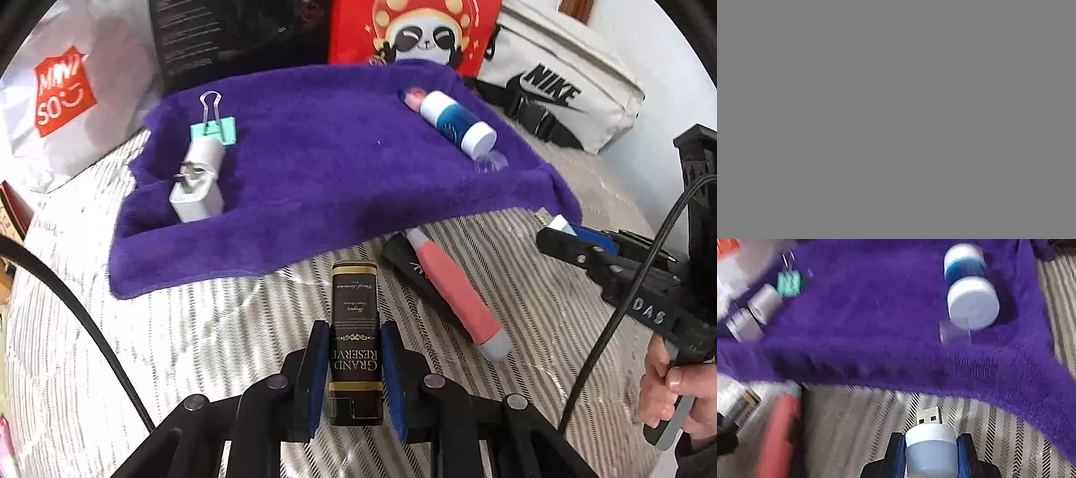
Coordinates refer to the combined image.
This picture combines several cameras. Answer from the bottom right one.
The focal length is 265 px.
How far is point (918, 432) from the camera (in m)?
0.11
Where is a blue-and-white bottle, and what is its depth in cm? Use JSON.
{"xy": [969, 288], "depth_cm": 16.7}
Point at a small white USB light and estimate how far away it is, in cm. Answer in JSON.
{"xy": [930, 451], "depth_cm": 10.4}
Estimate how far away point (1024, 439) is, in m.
0.14
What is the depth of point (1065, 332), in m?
0.18
